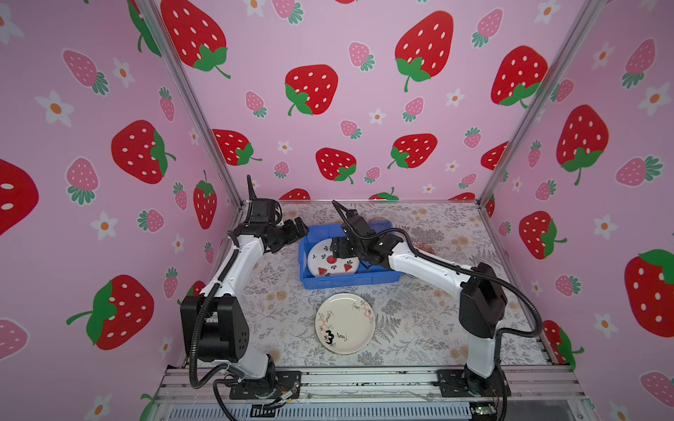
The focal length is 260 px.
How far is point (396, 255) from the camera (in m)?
0.60
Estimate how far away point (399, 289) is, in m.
0.96
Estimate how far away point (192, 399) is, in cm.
73.5
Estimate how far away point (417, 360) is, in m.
0.80
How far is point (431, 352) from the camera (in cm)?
81.8
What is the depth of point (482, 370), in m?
0.62
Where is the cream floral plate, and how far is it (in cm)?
(344, 323), 85.4 cm
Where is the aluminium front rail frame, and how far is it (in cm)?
(182, 394), 74.2 cm
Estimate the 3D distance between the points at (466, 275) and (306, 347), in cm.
56.9
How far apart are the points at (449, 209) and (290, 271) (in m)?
0.79
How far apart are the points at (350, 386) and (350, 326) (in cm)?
16.7
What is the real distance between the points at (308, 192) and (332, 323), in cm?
64.1
